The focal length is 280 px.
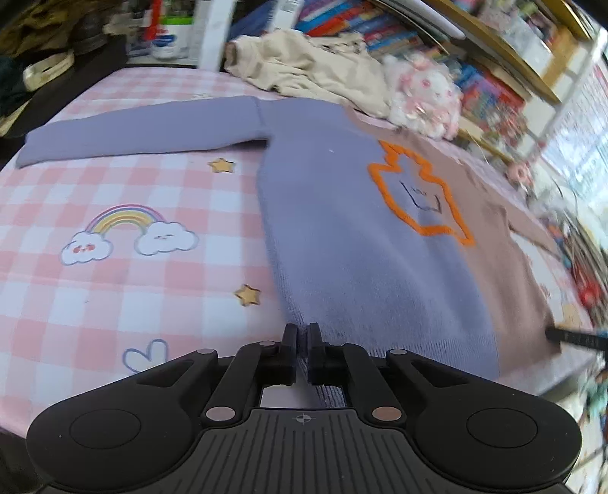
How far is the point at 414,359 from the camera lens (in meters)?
0.087

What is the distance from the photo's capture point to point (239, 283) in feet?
0.592

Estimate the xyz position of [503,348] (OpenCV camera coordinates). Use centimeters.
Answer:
(18.6, 8.1, 21.1)

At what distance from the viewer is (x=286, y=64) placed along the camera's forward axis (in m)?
0.414

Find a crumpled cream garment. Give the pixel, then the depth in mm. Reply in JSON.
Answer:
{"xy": [315, 68], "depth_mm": 424}

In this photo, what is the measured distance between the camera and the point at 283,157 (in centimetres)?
27.5

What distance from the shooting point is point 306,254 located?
19.6 cm

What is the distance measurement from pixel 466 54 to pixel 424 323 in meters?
0.810

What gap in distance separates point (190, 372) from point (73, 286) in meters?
0.129

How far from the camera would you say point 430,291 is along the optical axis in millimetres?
209

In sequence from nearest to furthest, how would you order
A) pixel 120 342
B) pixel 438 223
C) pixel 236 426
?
pixel 236 426 → pixel 120 342 → pixel 438 223

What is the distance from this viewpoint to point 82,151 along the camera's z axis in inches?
8.05

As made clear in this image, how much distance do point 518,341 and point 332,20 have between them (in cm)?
64.5

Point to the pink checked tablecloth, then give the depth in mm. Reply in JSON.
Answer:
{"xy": [114, 266], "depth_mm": 155}

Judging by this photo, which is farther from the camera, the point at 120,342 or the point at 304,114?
the point at 304,114

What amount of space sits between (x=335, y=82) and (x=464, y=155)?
36.7 centimetres

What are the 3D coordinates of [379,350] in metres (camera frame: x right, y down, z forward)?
(0.045, 0.054, 0.163)

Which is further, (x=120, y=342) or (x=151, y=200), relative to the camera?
(x=151, y=200)

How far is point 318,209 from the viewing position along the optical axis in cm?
22.8
